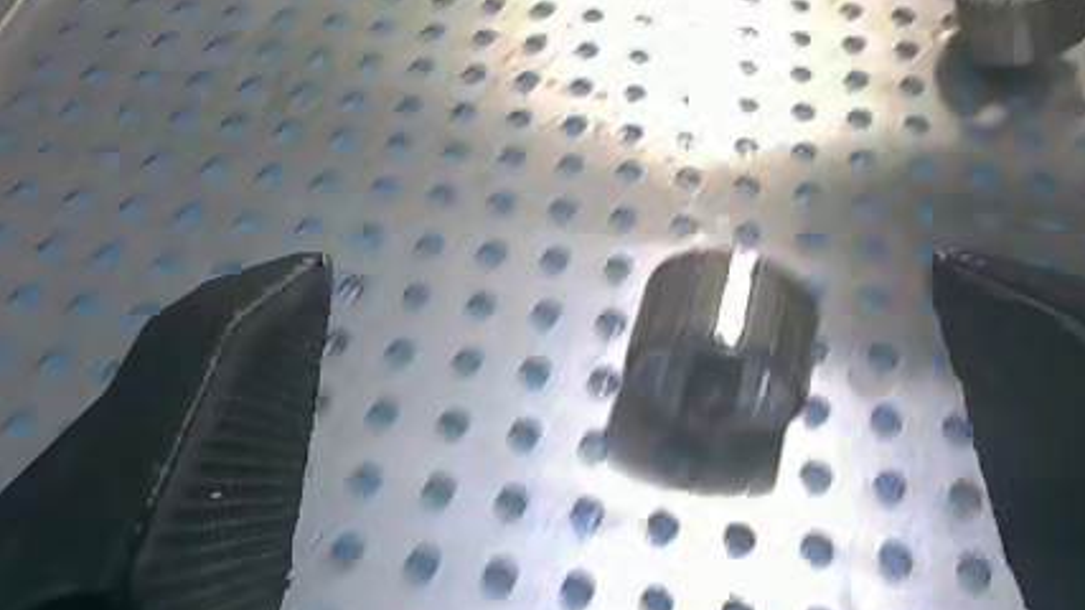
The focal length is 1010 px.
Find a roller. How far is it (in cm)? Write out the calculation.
Location: (720, 364)
Endpoints: (688, 488), (747, 249)
Apparent size = sqrt((747 - 688)^2 + (488 - 249)^2) = 246 px
Physical size: about 4.9 cm
Depth = focal length * physical size / apparent size = 1010 * 4.9 / 246 = 20.1 cm
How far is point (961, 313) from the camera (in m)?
0.10
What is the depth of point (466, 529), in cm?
18.8
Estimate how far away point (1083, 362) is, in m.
0.07
